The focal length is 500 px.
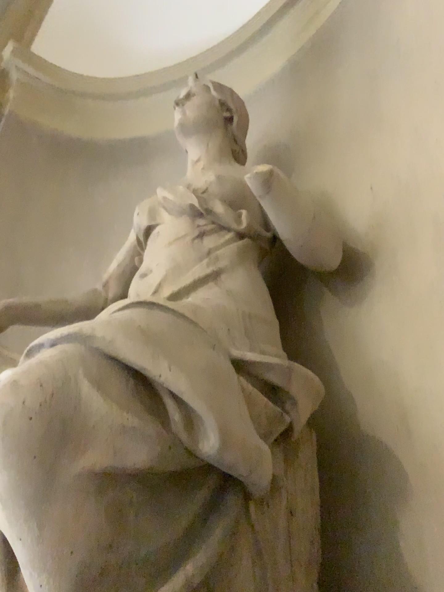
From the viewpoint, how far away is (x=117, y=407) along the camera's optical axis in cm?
112

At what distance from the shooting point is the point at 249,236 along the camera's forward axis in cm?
211

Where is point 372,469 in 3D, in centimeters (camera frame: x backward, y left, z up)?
(-173, -52, -61)

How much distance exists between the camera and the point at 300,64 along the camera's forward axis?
3.09 metres

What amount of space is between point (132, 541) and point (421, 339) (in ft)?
3.70

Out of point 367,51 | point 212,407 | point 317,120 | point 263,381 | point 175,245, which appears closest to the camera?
point 212,407

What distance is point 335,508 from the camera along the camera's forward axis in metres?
1.82

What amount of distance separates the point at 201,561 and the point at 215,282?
918 millimetres

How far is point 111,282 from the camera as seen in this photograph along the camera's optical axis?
8.01 feet

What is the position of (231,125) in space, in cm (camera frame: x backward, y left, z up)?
(-259, -4, 88)

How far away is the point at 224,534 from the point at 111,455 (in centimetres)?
38

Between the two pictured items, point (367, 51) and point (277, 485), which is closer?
point (277, 485)

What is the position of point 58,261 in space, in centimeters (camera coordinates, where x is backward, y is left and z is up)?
(-332, 110, 22)

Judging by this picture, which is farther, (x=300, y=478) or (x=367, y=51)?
(x=367, y=51)

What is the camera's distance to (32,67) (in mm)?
3854

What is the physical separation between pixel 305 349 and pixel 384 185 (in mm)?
778

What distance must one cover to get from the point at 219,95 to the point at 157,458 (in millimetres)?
2030

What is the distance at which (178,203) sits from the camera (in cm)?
211

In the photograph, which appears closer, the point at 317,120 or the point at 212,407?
the point at 212,407

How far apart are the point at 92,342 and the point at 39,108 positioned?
3261mm

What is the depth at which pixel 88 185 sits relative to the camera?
3.65 m

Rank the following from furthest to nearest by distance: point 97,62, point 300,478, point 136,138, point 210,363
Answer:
point 97,62, point 136,138, point 300,478, point 210,363

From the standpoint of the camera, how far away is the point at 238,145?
8.61 feet
